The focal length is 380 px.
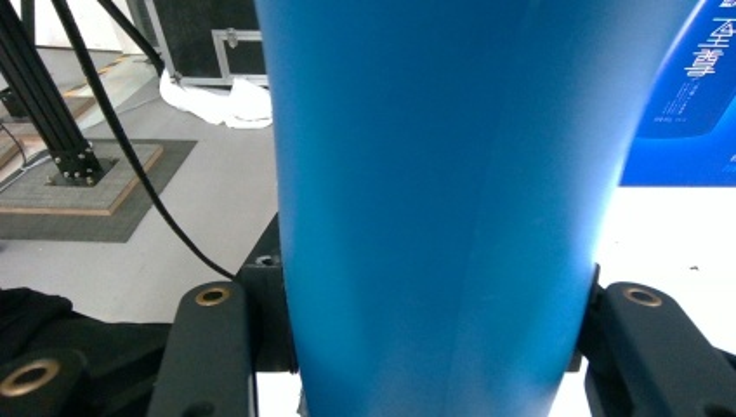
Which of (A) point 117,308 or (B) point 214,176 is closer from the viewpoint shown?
(A) point 117,308

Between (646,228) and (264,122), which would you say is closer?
(646,228)

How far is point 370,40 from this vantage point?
0.041m

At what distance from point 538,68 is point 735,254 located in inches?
11.70

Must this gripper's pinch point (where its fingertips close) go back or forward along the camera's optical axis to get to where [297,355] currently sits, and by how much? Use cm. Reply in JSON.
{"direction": "back", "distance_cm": 3.6}

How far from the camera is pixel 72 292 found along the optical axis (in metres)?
1.027

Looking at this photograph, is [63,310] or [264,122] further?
[264,122]

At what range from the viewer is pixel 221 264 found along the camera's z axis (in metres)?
1.102

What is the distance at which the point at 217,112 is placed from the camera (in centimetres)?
175.6

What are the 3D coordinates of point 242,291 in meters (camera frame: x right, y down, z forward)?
(-0.025, 0.017, 0.076)

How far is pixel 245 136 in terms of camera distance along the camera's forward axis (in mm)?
1661

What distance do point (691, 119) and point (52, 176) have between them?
178.7cm

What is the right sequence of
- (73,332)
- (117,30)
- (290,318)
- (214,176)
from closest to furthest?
(290,318) → (73,332) → (214,176) → (117,30)

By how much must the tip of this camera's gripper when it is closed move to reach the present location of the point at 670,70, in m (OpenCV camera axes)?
(0.180, -0.092, 0.121)

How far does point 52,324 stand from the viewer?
0.318m

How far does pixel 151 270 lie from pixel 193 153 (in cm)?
62.9

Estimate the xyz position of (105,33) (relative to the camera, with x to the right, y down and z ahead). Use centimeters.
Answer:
(-170.6, -113.1, 243.3)

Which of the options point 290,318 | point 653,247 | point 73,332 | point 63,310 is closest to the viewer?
point 290,318

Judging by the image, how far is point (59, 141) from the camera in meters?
1.260

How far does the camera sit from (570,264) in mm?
57

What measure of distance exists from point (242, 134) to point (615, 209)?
1.612 meters

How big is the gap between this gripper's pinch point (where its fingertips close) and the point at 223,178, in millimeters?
1431

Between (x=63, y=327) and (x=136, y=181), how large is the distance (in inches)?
49.24

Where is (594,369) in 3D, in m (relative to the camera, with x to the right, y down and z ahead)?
(0.044, 0.031, 0.073)

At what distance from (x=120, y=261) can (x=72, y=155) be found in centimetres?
48.6

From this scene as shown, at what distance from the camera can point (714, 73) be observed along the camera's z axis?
0.235m

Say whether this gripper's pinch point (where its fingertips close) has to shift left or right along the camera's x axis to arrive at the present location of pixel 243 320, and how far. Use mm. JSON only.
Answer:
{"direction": "left", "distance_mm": 31}
